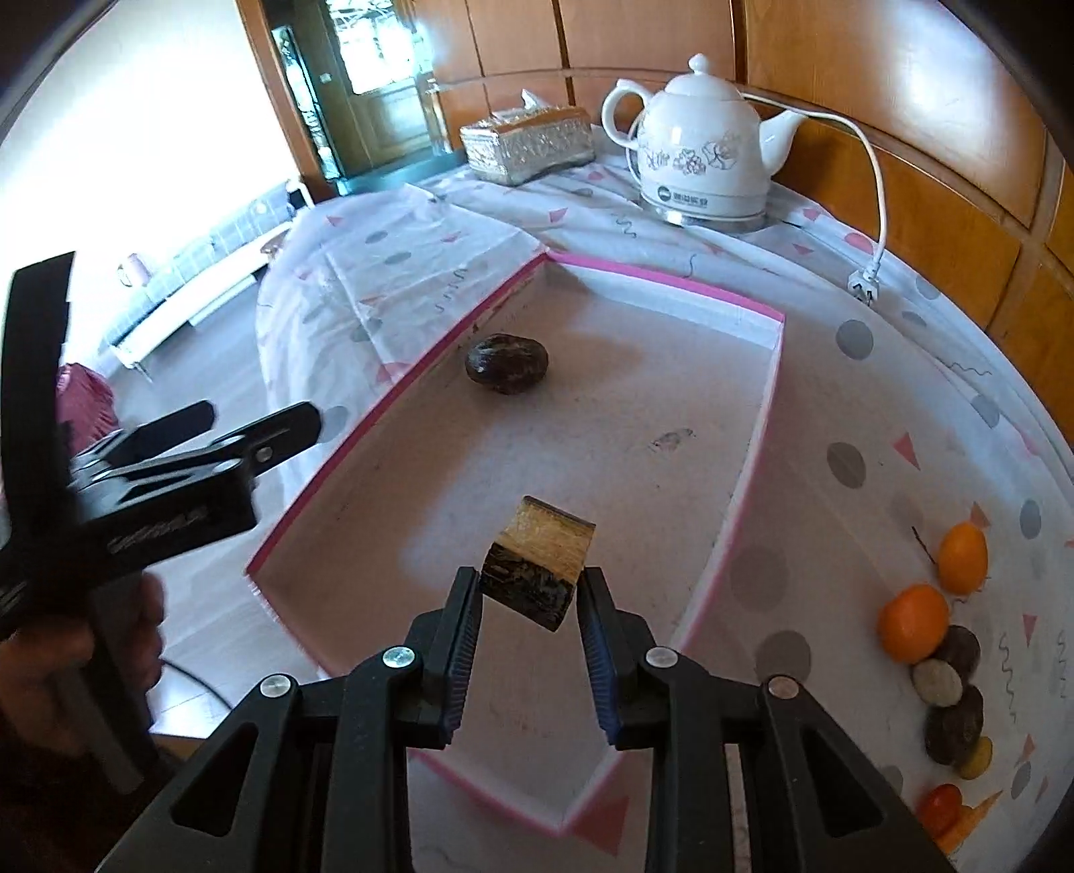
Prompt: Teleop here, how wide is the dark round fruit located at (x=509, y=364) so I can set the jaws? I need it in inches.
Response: I'd estimate 1.8 inches.

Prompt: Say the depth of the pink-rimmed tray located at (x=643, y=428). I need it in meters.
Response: About 0.216 meters.

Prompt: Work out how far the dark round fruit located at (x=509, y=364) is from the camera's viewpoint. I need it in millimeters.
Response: I'd say 219 millimeters.

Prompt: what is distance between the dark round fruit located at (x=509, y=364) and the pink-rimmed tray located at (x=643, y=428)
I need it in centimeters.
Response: The distance is about 8.0 centimeters.

